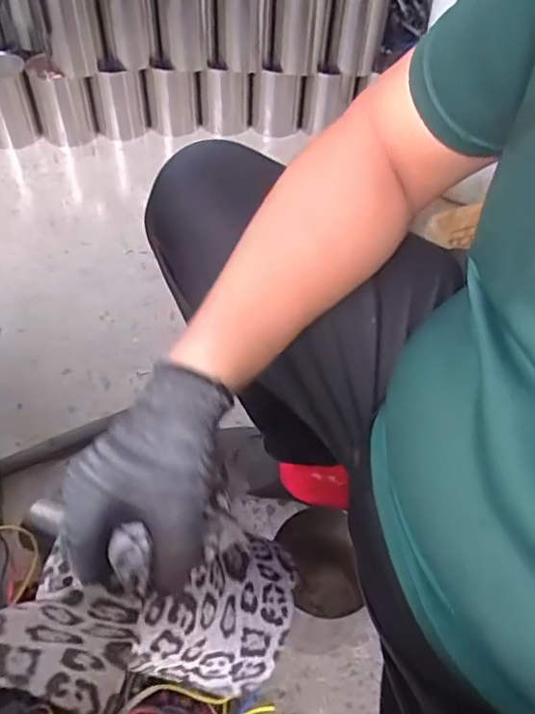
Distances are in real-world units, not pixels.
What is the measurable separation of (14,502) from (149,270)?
49.4 cm

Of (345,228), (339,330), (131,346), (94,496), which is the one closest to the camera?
(94,496)

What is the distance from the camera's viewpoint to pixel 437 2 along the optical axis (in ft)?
3.592

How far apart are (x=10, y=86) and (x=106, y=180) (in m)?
0.302

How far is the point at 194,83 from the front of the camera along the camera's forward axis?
1.351 metres

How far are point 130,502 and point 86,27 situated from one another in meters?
1.157

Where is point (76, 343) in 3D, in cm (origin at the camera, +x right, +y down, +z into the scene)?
(-32.2, -2.3, 102.1)

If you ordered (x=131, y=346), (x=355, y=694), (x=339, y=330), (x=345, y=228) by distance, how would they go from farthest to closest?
(x=131, y=346) → (x=355, y=694) → (x=339, y=330) → (x=345, y=228)

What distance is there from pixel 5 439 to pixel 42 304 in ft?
0.917

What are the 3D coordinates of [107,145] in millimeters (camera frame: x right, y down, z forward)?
(-381, -505, 1433)

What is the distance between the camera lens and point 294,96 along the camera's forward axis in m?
1.365

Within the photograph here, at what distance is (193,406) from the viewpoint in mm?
383

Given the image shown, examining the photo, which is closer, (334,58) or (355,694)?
(355,694)

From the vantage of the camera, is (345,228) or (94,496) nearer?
(94,496)

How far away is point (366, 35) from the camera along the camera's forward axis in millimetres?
1263

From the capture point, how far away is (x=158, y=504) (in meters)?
0.367

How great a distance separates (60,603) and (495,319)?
0.284m

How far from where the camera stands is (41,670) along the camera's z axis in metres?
0.277

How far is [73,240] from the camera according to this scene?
119.5 centimetres

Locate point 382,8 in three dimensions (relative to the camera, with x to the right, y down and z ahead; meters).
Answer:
(0.238, -0.719, 1.225)

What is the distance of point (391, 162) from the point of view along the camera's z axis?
16.37 inches

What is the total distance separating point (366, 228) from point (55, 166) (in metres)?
1.123

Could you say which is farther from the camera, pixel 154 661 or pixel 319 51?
pixel 319 51
